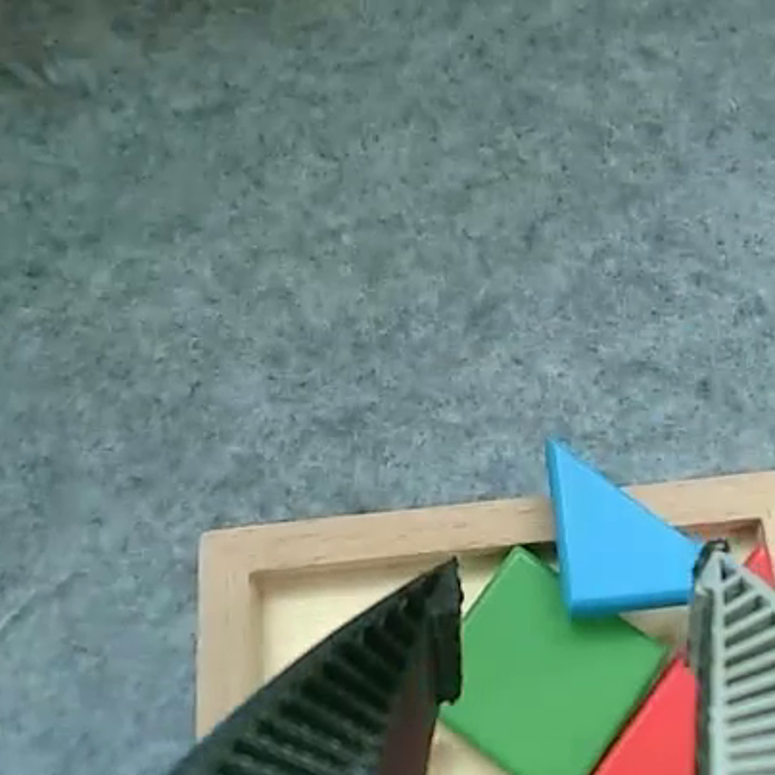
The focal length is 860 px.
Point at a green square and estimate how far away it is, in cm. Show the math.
Position in the image: (555, 681)
Edges: (487, 754), (579, 619)
Span in the image = √((579 - 487)² + (754 - 619)²) = 163 px
Physical span ≈ 3.0 cm
Depth = focal length × physical span / span in the image = 860 × 3.0 / 163 = 15.8 cm
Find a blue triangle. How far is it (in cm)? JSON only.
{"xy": [622, 557], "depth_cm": 16.2}
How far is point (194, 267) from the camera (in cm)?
20.6
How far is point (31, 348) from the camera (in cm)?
19.9
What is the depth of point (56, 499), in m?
0.186
